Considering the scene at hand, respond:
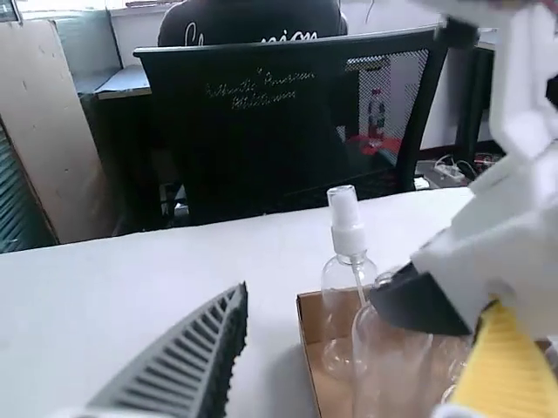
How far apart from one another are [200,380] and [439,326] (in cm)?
9.0

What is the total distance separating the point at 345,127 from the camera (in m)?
0.617

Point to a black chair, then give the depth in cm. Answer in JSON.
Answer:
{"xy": [279, 122], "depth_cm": 58.9}

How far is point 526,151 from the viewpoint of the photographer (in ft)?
0.378

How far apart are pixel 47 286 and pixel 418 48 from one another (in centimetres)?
54.8

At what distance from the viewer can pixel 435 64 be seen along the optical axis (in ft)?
1.922

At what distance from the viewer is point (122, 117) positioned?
1.111 meters

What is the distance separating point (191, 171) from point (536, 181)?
53.2 centimetres

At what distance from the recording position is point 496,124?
0.115 metres

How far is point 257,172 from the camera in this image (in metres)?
0.630

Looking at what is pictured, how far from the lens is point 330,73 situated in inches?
22.15

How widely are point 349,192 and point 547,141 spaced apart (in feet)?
0.362

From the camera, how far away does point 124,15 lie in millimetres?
1383

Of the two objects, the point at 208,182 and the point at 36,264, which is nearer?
the point at 36,264

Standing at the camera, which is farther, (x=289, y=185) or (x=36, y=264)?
(x=289, y=185)

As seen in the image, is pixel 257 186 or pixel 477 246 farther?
pixel 257 186

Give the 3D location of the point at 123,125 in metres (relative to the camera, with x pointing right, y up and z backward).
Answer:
(-0.413, 0.223, -1.120)

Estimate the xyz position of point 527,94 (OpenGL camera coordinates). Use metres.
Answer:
(0.074, 0.032, -0.115)
